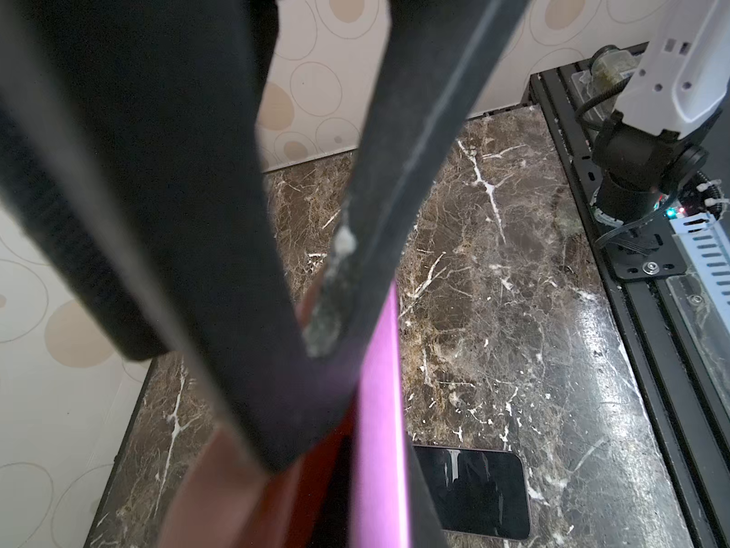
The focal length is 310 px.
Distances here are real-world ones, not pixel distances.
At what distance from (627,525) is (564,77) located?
613 millimetres

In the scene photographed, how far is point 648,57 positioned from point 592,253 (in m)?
0.207

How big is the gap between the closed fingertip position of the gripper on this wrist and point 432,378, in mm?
310

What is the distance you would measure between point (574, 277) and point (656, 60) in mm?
218

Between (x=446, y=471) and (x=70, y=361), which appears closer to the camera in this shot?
(x=446, y=471)

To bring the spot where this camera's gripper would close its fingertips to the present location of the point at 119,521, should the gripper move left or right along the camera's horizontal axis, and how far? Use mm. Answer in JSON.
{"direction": "left", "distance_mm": 348}

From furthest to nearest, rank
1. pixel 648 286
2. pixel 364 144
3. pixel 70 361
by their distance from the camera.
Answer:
pixel 70 361 > pixel 648 286 > pixel 364 144

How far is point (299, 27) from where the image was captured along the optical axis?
53.3cm

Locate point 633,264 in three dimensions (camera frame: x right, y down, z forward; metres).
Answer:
(0.320, -0.011, 0.355)

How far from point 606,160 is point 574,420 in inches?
10.30

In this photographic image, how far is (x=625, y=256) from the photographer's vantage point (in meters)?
0.361

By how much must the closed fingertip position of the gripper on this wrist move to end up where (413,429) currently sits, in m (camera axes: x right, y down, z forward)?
(0.057, 0.123, 0.272)

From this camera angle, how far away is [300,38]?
546 mm

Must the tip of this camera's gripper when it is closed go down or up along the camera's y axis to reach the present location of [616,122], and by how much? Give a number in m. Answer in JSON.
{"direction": "up", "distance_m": 0.191}

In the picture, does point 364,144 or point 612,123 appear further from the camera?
point 612,123

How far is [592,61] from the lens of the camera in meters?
0.490

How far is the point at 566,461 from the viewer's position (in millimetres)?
304

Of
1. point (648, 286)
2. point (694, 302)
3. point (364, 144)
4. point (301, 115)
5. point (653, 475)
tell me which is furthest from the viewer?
point (301, 115)

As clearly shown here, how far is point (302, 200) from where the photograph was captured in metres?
0.625

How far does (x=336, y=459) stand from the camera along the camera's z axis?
0.171ft

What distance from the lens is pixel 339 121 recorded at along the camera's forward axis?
0.671 m

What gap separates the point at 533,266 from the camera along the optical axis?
40.5 centimetres

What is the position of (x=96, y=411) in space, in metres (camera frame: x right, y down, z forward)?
(-0.435, 0.208, 0.510)

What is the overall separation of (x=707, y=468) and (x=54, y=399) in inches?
31.14

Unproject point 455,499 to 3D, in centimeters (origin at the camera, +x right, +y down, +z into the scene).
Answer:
(9.6, 22.1, 31.9)

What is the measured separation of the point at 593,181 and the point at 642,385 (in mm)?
254

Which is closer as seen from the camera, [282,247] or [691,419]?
[691,419]
